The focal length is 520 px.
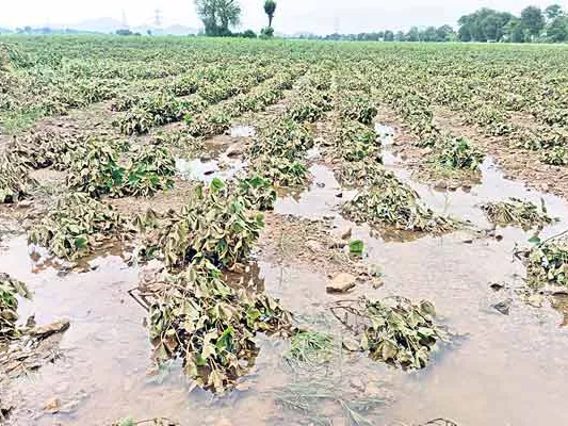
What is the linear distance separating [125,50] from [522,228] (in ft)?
121

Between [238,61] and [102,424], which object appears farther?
[238,61]

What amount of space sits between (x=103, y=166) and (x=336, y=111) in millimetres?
8612

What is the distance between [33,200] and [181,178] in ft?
7.38

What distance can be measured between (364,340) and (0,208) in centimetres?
561

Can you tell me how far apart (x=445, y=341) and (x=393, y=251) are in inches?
73.7

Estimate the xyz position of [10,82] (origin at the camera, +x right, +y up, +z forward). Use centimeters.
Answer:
(-826, 394, 1620)

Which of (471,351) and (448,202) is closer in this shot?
(471,351)

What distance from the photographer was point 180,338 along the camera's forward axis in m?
4.14

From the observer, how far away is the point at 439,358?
158 inches

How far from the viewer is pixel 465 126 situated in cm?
1314

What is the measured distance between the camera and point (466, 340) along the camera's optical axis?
424 cm

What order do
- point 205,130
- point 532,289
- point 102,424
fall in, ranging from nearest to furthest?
point 102,424
point 532,289
point 205,130

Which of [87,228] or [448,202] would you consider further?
[448,202]

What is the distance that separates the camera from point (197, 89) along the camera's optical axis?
17.6m

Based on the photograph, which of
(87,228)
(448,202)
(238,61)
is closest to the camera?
(87,228)

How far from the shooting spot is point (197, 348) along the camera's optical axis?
396 cm

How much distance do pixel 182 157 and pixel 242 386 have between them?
7.01 m

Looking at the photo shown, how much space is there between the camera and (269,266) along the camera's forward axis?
223 inches

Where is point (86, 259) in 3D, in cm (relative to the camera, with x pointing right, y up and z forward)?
(-215, -51, 581)

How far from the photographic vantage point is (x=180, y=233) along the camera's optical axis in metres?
5.45

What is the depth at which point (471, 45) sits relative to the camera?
196 feet

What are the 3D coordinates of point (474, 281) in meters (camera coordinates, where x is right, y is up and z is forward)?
(1.92, -0.69, 5.20)
